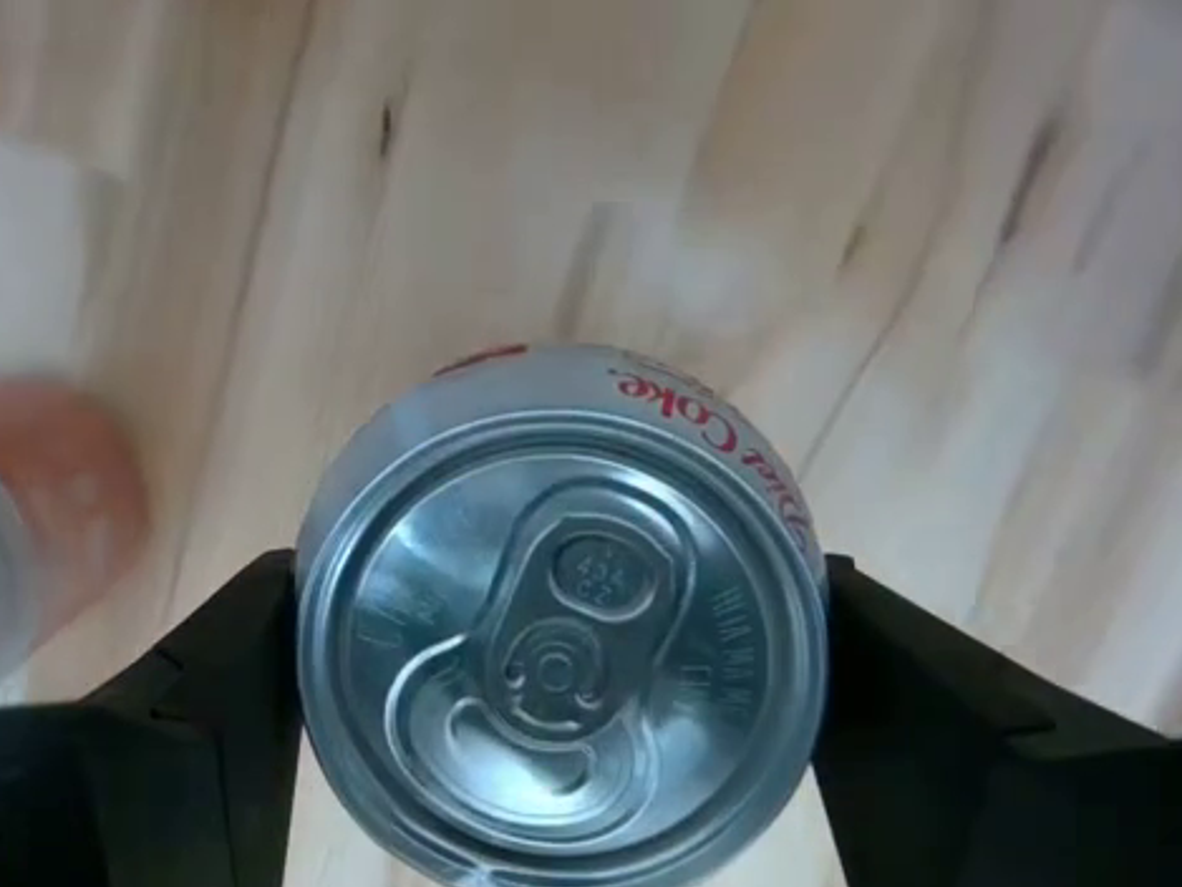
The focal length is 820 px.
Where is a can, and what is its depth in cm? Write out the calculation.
Pixel: (563, 656)
Endpoints: (301, 624), (825, 624)
Apparent size = 825 - 301 = 524 px
Physical size ≈ 5.5 cm
Distance = focal length × physical size / apparent size = 820 × 5.5 / 524 = 8.6 cm
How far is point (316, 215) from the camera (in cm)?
19.9
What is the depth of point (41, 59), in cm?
19.1
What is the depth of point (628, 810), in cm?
8.9
